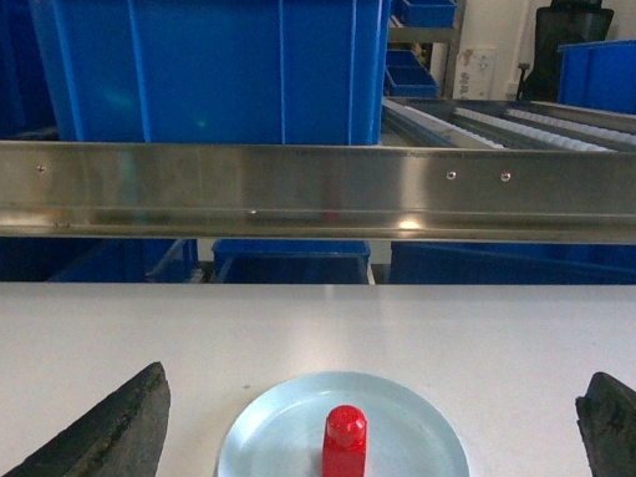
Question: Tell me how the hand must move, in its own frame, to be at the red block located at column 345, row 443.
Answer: Go 0.1 cm to the left, 20.7 cm down and 15.9 cm forward.

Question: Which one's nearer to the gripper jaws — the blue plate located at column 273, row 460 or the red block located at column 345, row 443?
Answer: The closer one is the red block.

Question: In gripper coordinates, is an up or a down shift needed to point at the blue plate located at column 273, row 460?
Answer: Shift down.

